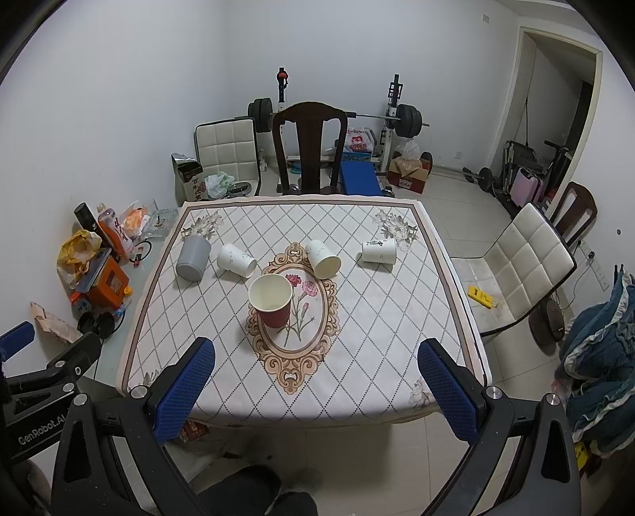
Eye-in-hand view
Operator: Find the depth of point (122, 146). Measure in cm.
Robot: 65.7 centimeters.
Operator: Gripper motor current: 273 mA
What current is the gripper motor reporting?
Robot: The gripper motor is reporting 273 mA.
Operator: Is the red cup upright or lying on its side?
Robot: The red cup is standing upright.
Operator: Range to point (388, 147) (cm)?
Robot: 209.6 centimeters.
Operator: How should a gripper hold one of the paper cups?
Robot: Gently, without crushing its sides.
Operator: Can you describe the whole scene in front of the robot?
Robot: A table covered with a patterned cloth stands in a white-walled room, with several cups on top and assorted items crowded along its left side. Chairs are placed around it, and a barbell rests on a rack near the back wall. Two black gripper arms with blue pads reach in from the bottom of the view.
